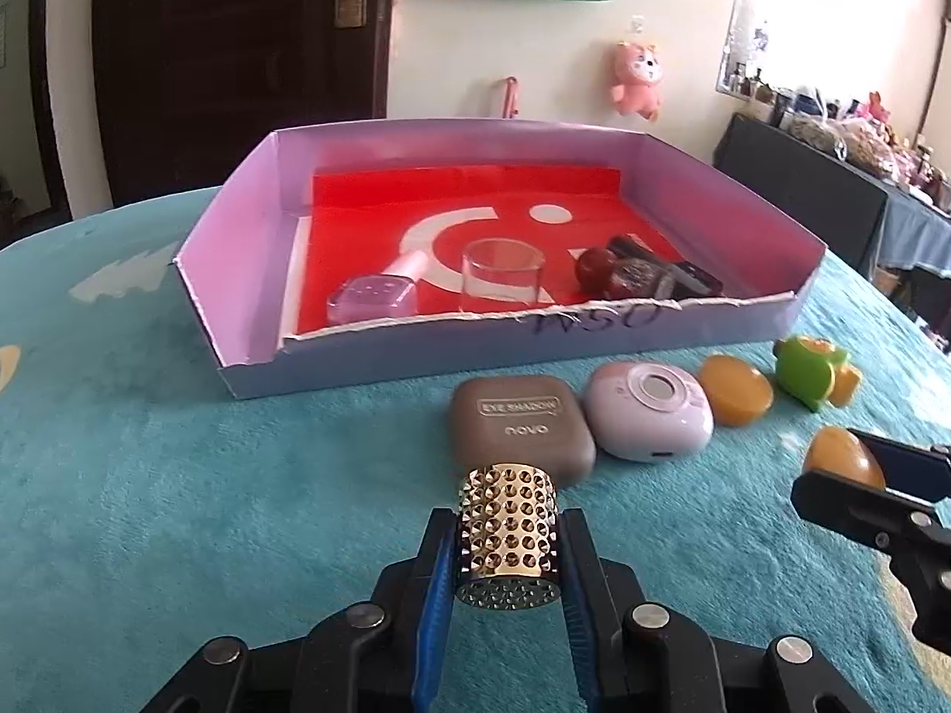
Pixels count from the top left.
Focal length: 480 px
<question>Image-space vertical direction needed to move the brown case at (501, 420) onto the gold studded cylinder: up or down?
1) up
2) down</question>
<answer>2</answer>
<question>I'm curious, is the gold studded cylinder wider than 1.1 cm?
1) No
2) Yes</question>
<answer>2</answer>
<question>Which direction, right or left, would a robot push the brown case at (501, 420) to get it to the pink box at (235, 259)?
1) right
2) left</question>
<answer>2</answer>
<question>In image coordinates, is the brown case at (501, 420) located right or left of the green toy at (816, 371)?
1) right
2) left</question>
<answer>2</answer>
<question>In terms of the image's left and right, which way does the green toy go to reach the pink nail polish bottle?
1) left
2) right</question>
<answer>1</answer>
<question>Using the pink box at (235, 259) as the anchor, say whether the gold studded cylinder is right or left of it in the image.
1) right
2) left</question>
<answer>1</answer>
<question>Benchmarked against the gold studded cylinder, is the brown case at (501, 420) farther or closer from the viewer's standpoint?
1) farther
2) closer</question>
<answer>1</answer>
